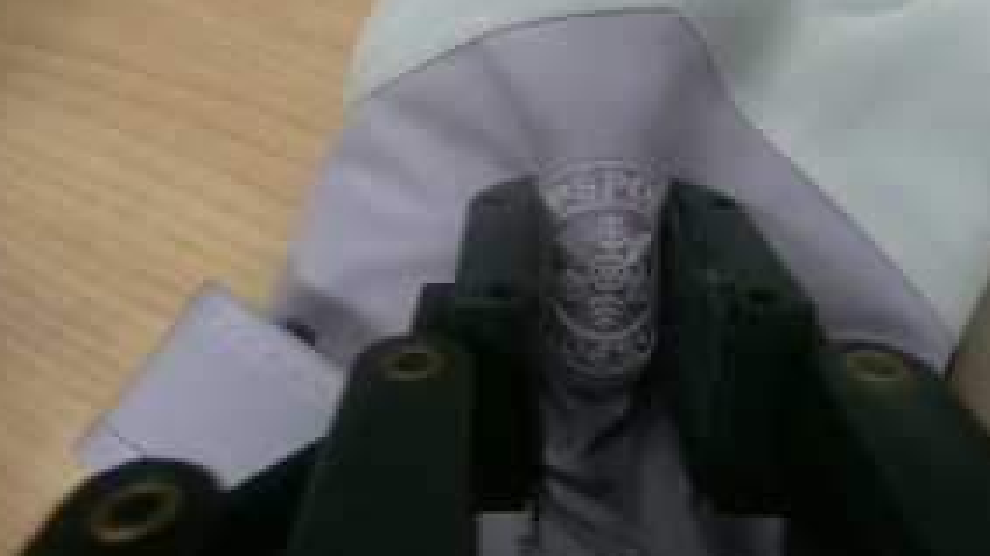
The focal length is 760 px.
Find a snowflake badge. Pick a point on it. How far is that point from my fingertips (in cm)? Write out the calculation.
Where the fingertips would meet: pixel (583, 256), depth: about 11.2 cm
Snowflake badge: pixel (603, 194), depth: about 8.8 cm
Forward = object depth - fingertip depth = 8.8 - 11.2 = -2.4 cm
Right of the fingertips: about 0.0 cm
Down from the fingertips: about -0.9 cm
Total distance = sqrt(forward^2 + right^2 + down^2) = sqrt((-2.4)^2 + 0.0^2 + (-0.9)^2) = 2.6 cm
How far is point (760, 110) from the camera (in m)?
0.093
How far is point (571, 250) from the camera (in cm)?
8.9
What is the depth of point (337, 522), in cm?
4.9
